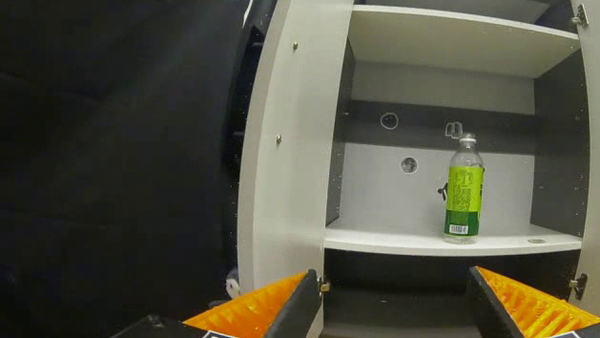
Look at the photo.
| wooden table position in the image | Not in this picture. |
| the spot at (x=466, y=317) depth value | 0.490 m. |
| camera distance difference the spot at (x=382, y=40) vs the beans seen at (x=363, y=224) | Not visible. |
